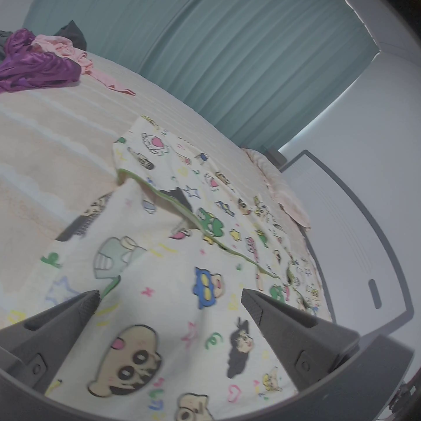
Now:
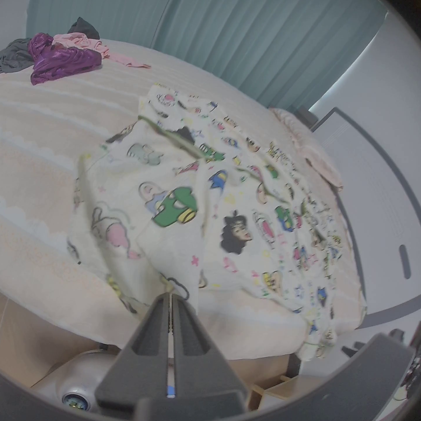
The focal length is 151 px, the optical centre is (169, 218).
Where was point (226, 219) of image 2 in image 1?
[232, 336]
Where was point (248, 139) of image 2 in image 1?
[240, 201]
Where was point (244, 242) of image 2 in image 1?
[247, 353]
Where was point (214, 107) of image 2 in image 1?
[205, 159]
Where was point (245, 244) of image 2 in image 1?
[248, 355]
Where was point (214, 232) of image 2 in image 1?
[220, 361]
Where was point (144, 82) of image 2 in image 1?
[126, 113]
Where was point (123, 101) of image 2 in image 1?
[94, 142]
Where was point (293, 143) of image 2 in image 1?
[267, 187]
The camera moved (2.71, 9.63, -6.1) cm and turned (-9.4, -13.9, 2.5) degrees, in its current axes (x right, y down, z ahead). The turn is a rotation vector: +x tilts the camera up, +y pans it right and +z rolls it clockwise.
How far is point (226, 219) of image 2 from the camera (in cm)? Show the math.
Match in image 1: (232, 336)
Lens distortion: too large to triangulate
Estimated depth ≈ 18.3 cm
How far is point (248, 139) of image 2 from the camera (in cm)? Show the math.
Match in image 1: (240, 201)
Lens distortion: too large to triangulate
Estimated depth ≈ 30.4 cm
